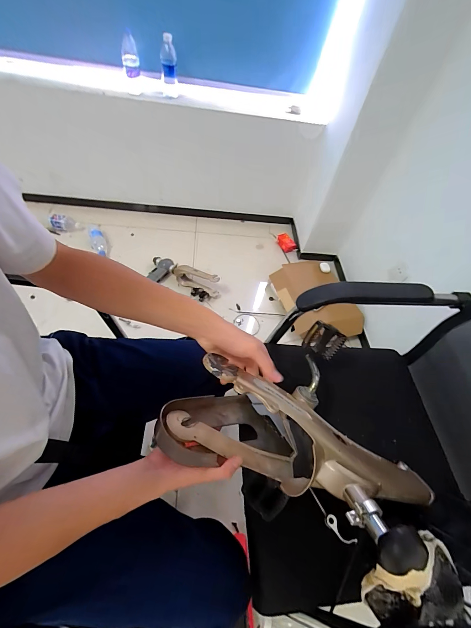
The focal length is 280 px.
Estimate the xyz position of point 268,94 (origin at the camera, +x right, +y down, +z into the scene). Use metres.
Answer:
(0.156, -1.037, 1.339)

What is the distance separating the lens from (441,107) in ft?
3.464

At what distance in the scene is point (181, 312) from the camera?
0.408 meters

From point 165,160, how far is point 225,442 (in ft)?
4.779

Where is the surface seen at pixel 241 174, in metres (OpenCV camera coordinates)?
(0.032, -0.758, 1.535)

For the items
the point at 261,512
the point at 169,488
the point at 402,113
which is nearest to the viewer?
the point at 169,488

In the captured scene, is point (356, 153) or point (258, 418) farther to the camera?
point (356, 153)

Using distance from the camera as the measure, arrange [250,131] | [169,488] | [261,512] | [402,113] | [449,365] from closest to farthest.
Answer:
[169,488]
[261,512]
[449,365]
[402,113]
[250,131]

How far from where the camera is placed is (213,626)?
387 mm

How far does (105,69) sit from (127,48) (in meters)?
0.139

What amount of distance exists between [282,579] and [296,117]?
5.366ft

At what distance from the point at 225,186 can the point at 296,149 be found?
0.405 meters

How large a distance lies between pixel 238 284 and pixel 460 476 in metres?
1.119

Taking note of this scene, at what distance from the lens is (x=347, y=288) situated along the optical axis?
0.562m

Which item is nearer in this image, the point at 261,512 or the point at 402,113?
the point at 261,512

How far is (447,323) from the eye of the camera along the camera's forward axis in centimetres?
63.4

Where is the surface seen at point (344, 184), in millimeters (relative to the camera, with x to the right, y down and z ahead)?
(592, -704, 1534)

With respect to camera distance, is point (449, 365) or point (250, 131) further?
point (250, 131)

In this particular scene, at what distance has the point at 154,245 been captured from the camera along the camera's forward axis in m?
1.565

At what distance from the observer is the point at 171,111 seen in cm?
124.3

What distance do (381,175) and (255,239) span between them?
0.705m

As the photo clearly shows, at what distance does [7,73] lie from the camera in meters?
1.194

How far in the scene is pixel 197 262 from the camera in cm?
155.0
